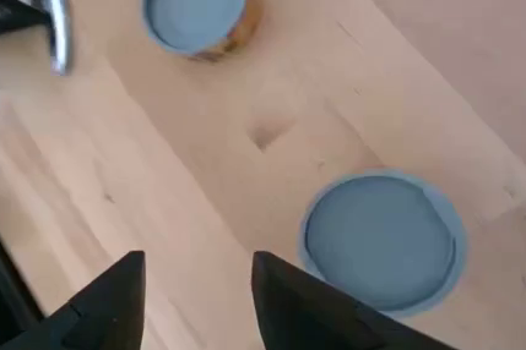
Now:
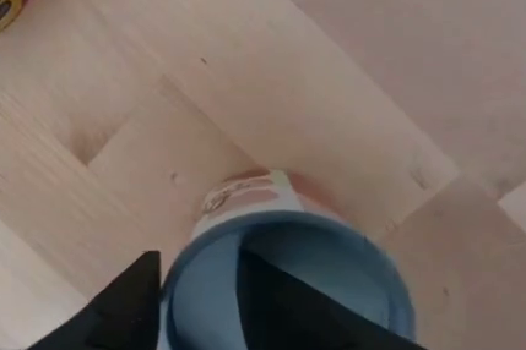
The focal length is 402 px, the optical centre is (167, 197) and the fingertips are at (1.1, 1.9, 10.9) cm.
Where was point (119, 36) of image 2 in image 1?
[300, 70]
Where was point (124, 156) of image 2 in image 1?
[287, 146]
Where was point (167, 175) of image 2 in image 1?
[315, 163]
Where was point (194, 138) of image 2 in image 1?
[339, 140]
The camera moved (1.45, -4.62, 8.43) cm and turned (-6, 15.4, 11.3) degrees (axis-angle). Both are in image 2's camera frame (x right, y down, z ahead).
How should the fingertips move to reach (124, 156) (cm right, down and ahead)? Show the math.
Match in image 1: (287, 146)
Lens distortion: small
With the camera's turn undone = (287, 146) rotated by (6, -15.4, -11.3) degrees = (161, 94)
Disparity in y = 94 − 156 = -62 px
Pixels from centre = 94 − 197 = -103 px
Depth = (focal length × move down − pixels from centre × move ahead) ÷ disparity = (402 × (-4.62) − (-103) × 8.43) ÷ (-62) = (-1857.24 − (-868.29)) ÷ (-62) = -988.95 ÷ (-62) = 16.0 cm
Right of the camera = (x − centre x) × depth ÷ focal length = (124 − 167) × 16.0 ÷ 402 = -1.7 cm
Down from the camera = (y − centre y) × depth ÷ focal length = (156 − 197) × 16.0 ÷ 402 = -1.6 cm
From the fingertips = (right, down, depth) − fingertips = (-1.7, -1.6, 16.0) − (1.1, 1.9, 10.9) = (-2.8, -3.5, 5.1) cm
Between the fingers? no
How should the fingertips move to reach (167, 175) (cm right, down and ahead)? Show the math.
Match in image 1: (315, 163)
Lens distortion: small
With the camera's turn undone = (315, 163) rotated by (6, -15.4, -11.3) degrees = (190, 106)
Disparity in y = 106 − 175 = -69 px
Pixels from centre = 106 − 197 = -91 px
Depth = (focal length × move down − pixels from centre × move ahead) ÷ disparity = (402 × (-4.62) − (-91) × 8.43) ÷ (-69) = (-1857.24 − (-767.13)) ÷ (-69) = -1090.11 ÷ (-69) = 15.8 cm
Right of the camera = (x − centre x) × depth ÷ focal length = (167 − 167) × 15.8 ÷ 402 = 0.0 cm
Down from the camera = (y − centre y) × depth ÷ focal length = (175 − 197) × 15.8 ÷ 402 = -0.9 cm
From the fingertips = (right, down, depth) − fingertips = (0.0, -0.9, 15.8) − (1.1, 1.9, 10.9) = (-1.1, -2.8, 4.9) cm
Between the fingers? no
